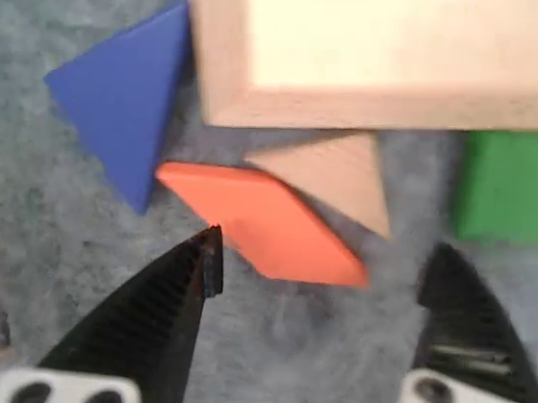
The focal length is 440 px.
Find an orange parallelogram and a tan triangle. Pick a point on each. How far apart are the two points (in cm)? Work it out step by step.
Orange parallelogram: pixel (268, 224), depth ≈ 13.4 cm
Tan triangle: pixel (335, 177), depth ≈ 12.5 cm
Difference across the image ≈ 2.4 cm
Depth difference = 13.4 - 12.5 = 0.9 cm
Distance = √(difference across the image² + depth difference²) = √(2.4² + 0.9²) = 2.6 cm
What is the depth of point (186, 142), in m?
0.131
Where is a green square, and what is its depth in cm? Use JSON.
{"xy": [508, 187], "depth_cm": 12.5}
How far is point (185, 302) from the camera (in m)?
0.097
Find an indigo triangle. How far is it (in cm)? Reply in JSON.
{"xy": [128, 96], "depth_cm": 11.7}
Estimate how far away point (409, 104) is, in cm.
11.8
